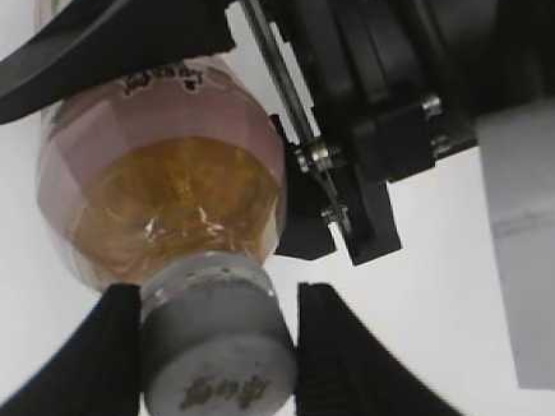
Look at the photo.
**Give me the fingertip distance to the white cap. Give it in m.**
0.012 m

